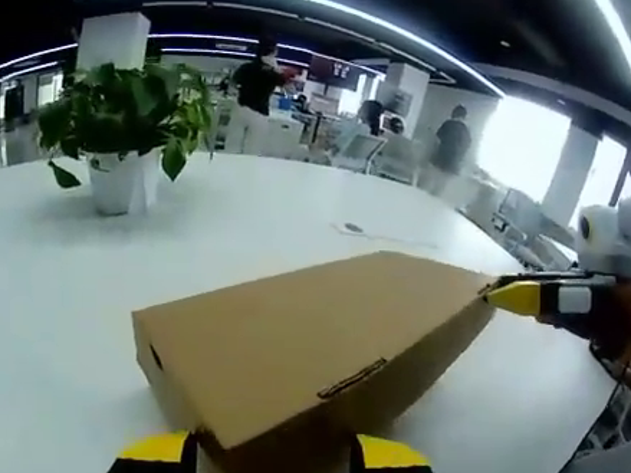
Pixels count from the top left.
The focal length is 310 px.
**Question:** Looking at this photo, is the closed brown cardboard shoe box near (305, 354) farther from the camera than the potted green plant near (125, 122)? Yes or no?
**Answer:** No

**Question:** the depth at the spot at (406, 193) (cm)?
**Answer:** About 116.0 centimeters.

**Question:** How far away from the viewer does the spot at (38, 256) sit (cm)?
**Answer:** I'd say 32.8 centimeters.

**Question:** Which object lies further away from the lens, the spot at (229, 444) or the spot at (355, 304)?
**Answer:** The spot at (355, 304) is further.

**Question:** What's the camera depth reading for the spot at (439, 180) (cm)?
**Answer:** Around 331.8 centimeters.

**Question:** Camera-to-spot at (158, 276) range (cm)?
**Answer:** 36.4 centimeters, roughly.

